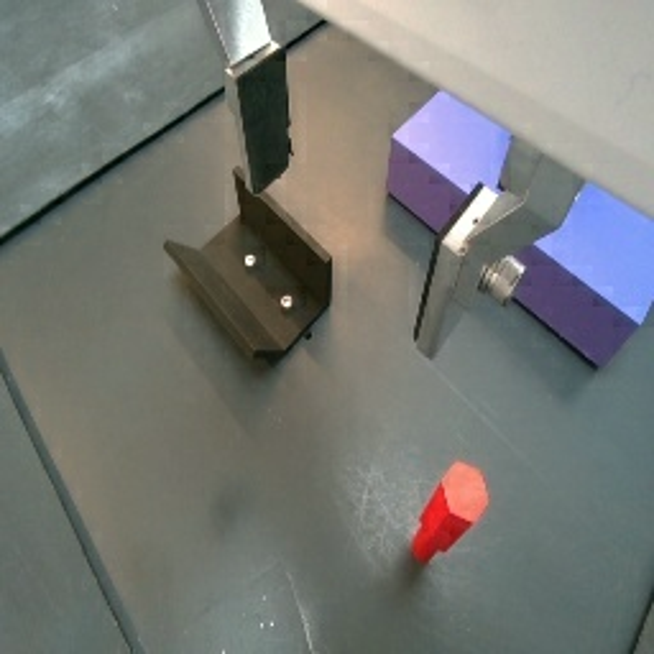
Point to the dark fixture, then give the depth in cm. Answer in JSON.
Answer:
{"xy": [251, 277], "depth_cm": 36.4}

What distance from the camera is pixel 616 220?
0.326 meters

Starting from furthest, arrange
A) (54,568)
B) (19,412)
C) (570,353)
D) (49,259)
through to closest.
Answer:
(49,259) > (570,353) > (19,412) > (54,568)

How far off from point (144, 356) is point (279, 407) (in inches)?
4.81

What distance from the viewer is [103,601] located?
251mm

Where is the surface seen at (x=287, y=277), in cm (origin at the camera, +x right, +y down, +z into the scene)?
(-2.9, -3.4, 36.4)

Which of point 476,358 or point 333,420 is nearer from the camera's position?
point 333,420

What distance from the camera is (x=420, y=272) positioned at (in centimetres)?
37.4

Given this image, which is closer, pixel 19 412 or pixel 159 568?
pixel 159 568

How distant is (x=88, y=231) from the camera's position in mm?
398

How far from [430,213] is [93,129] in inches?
14.16

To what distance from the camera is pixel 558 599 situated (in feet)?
0.848

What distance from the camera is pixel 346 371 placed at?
0.330 metres

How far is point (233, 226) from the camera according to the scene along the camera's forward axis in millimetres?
390

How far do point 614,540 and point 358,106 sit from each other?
406mm

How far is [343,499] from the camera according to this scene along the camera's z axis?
11.27 inches

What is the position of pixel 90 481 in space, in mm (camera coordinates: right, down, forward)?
(-169, 86, 292)

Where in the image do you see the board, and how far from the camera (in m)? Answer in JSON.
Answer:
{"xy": [456, 159], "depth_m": 0.358}

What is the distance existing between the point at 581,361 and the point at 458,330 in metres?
0.102
